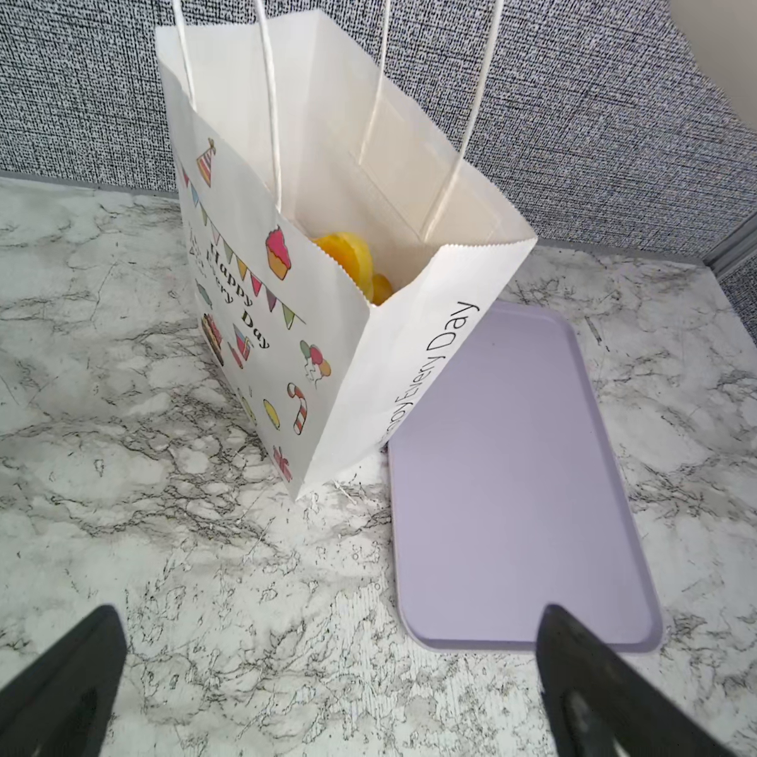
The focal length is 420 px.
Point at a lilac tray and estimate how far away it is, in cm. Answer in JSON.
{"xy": [511, 516], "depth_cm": 43.6}
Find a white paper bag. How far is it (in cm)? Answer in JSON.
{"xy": [330, 364], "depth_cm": 22.4}
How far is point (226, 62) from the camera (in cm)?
27.1
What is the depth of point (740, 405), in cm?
58.0
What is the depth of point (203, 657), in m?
0.34
